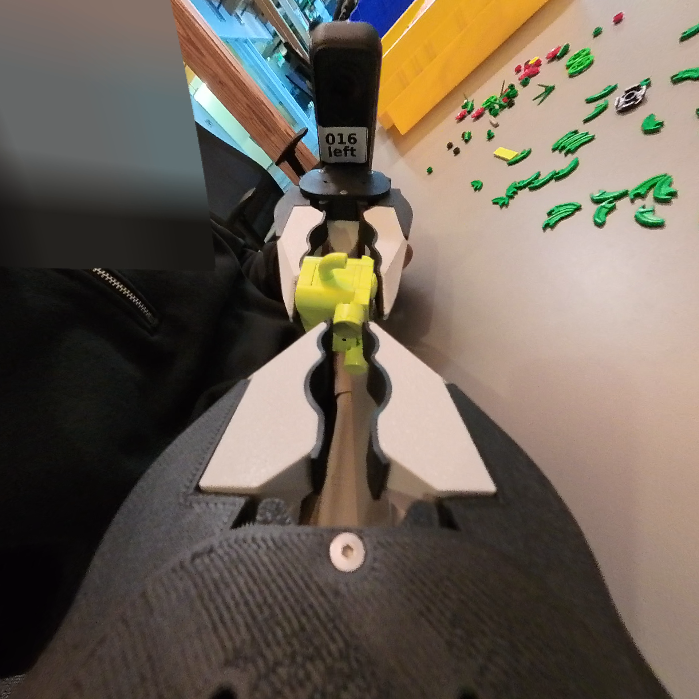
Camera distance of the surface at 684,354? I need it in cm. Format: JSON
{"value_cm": 12.2}

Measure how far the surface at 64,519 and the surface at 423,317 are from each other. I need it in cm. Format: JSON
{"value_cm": 25.8}

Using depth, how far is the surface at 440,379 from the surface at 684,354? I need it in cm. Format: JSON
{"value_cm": 11.3}

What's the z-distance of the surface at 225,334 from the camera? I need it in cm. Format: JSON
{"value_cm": 29.0}

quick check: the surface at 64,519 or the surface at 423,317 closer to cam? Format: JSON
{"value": "surface at 64,519"}

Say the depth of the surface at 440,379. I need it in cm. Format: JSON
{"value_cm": 9.5}

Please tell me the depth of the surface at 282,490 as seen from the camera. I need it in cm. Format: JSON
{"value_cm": 6.6}

